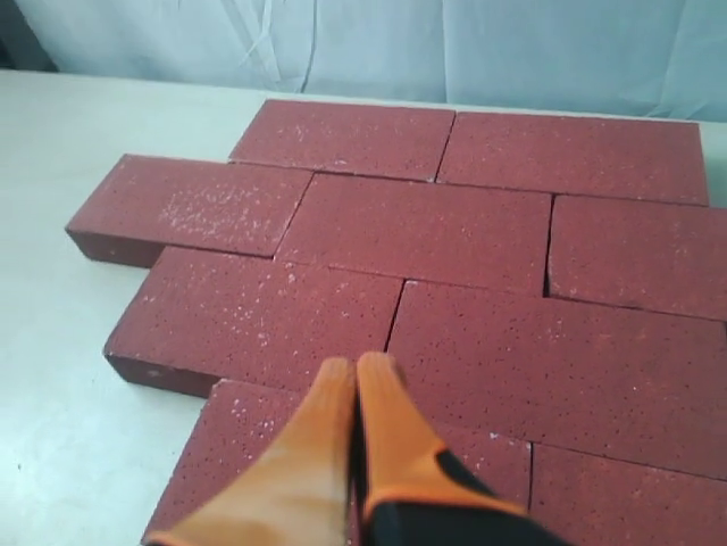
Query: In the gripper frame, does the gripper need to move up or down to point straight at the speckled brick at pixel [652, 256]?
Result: Down.
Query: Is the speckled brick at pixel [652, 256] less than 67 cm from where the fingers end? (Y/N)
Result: Y.
